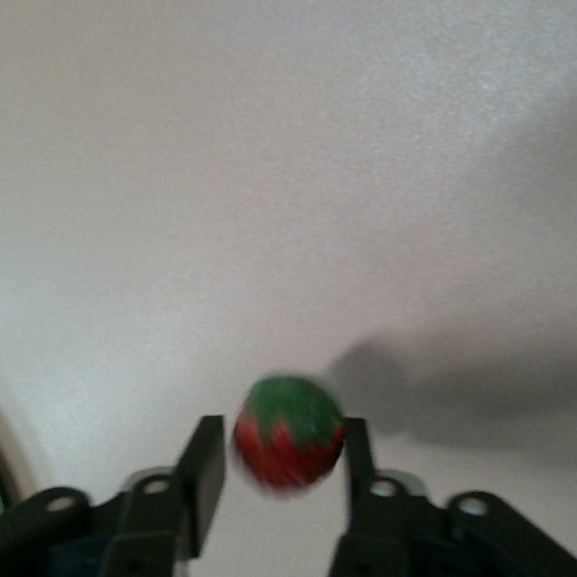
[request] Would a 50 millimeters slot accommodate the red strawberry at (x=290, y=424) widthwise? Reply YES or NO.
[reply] YES.
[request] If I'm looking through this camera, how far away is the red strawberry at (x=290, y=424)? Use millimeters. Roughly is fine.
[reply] Approximately 133 millimeters.
